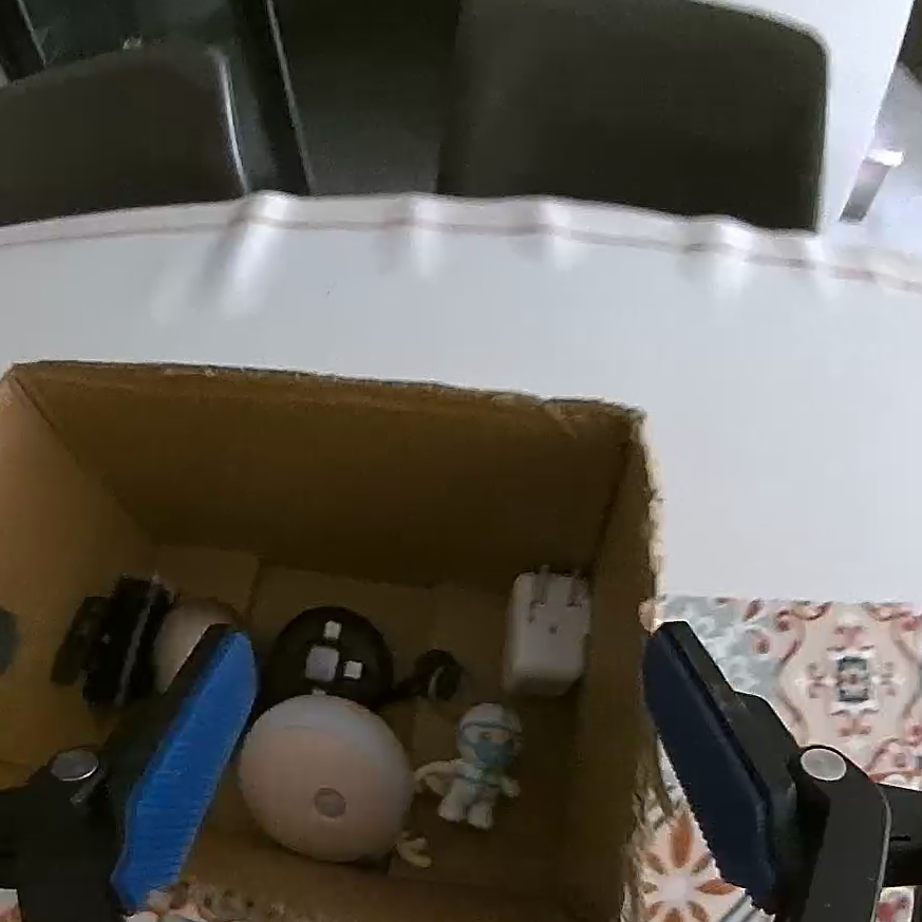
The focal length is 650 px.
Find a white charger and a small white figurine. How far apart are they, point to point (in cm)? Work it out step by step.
White charger: pixel (548, 629), depth ≈ 24.4 cm
Small white figurine: pixel (477, 766), depth ≈ 23.7 cm
Offset in the image plane ≈ 6.1 cm
Depth offset = 24.4 − 23.7 = 0.7 cm
Distance = √(offset in the image plane² + depth offset²) = √(6.1² + 0.7²) = 6.1 cm
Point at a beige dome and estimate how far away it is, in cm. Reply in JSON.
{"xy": [326, 779], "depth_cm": 22.0}
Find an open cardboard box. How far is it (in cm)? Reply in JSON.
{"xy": [638, 582], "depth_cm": 16.0}
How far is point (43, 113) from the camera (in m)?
0.501
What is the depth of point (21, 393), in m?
0.217
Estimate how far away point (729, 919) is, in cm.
21.9
